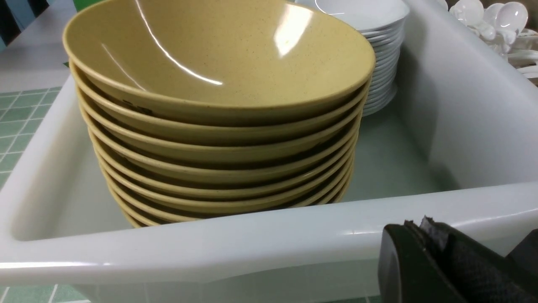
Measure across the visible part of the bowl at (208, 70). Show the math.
Physical span ≈ 18.4 cm
Opposite edges: (74, 63), (374, 63)
Span in the image = 374 − 74 = 300 px
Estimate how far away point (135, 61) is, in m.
0.317
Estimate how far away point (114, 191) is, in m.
0.262
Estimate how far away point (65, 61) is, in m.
0.683
